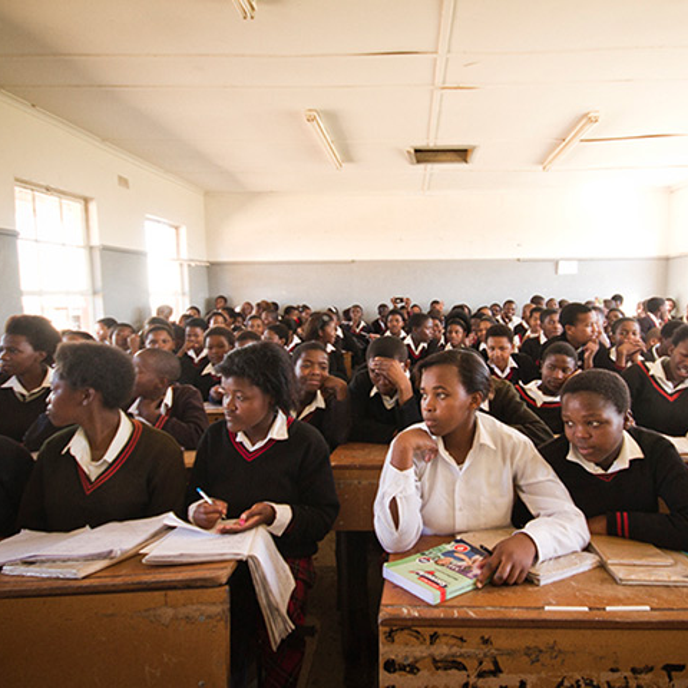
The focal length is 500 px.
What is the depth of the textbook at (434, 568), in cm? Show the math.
Endpoints: (392, 584), (486, 552)
True span ≈ 24.0 cm
Span in pixels = √((486 - 392)² + (584 - 552)²) = 99 px
Depth = focal length · true span / span in pixels = 500 · 24.0 / 99 = 121.2 cm
